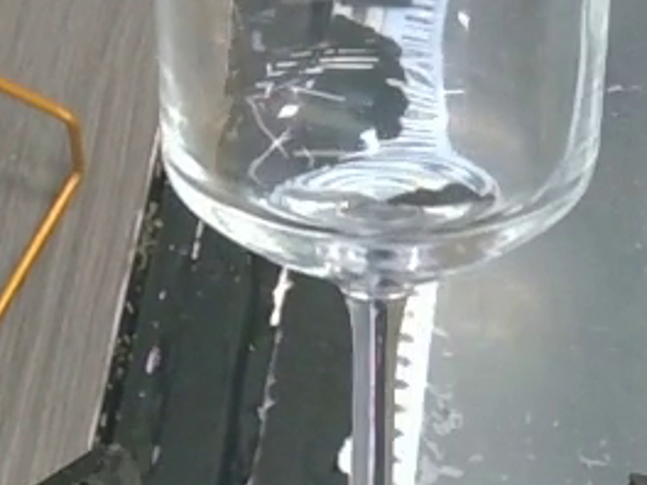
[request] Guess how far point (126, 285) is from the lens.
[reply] About 0.460m
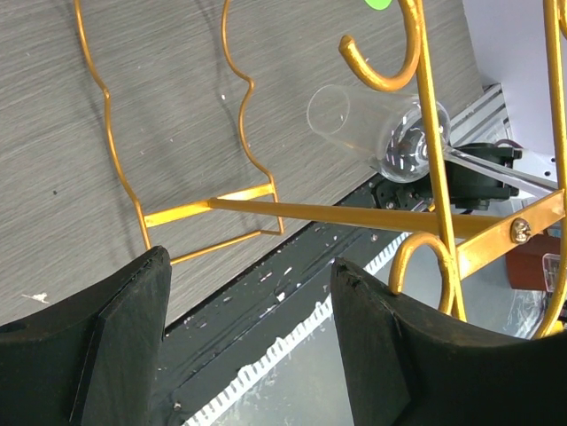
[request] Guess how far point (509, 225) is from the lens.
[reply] About 0.142m
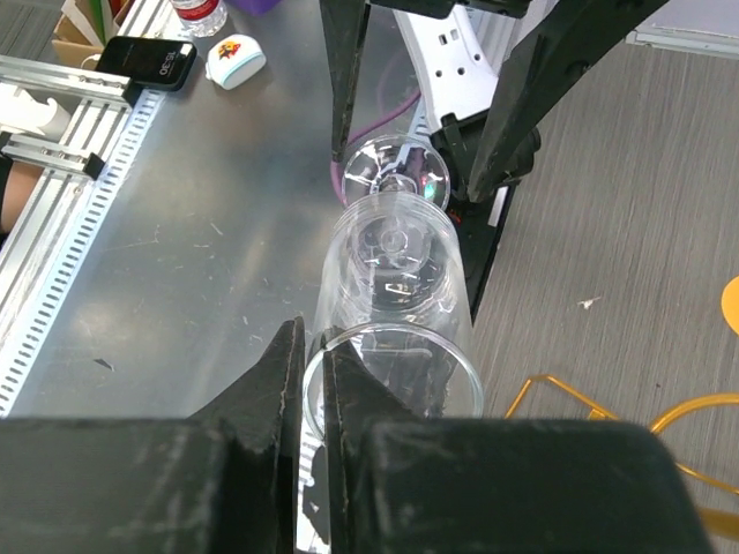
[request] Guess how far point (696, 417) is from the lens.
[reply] About 0.484m
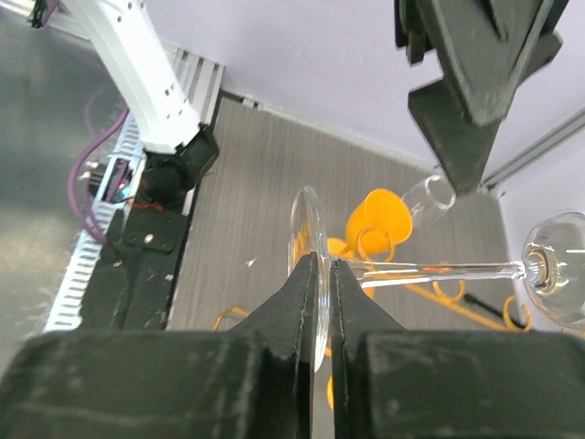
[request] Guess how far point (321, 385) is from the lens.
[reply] About 0.587m
